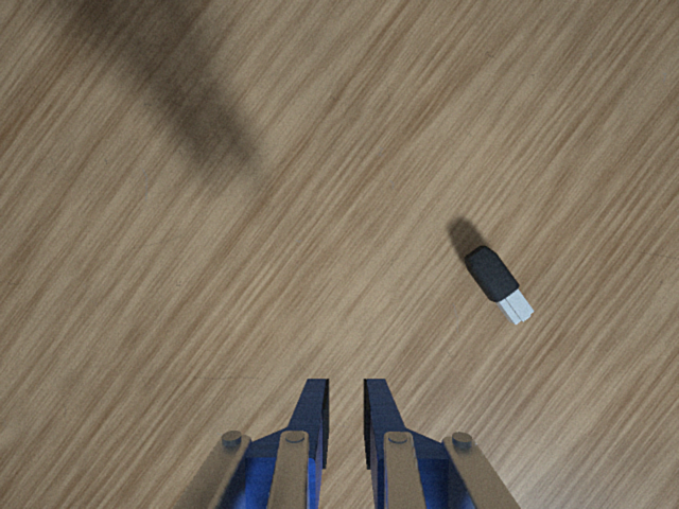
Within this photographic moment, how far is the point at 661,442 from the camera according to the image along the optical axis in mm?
201

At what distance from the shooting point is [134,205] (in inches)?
7.76

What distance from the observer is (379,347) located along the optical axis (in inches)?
7.84

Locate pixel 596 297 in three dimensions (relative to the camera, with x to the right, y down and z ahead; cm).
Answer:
(13.6, 2.3, 19.9)

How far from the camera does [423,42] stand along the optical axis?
0.196 meters

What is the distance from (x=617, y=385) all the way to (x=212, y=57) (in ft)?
0.903

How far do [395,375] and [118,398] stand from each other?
14.7 centimetres

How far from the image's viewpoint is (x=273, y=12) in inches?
7.70

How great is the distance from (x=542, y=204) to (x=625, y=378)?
0.103m

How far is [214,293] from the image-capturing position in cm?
19.8

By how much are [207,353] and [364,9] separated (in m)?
0.199

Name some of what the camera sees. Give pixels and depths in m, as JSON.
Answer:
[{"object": "plug", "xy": [498, 283], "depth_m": 0.186}]

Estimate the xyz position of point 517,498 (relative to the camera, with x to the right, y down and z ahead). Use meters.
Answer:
(0.095, 0.131, 0.201)

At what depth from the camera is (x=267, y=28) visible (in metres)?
0.196

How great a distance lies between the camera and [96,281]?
19.8cm
